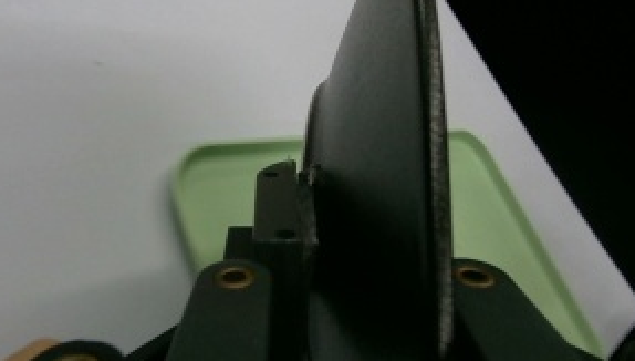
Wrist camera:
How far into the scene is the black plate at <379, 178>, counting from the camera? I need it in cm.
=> about 7.8 cm
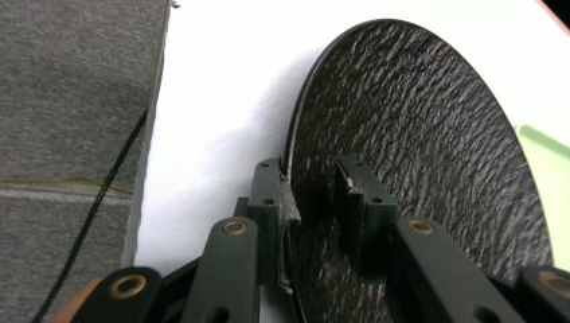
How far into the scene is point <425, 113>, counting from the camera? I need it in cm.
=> about 17.3 cm
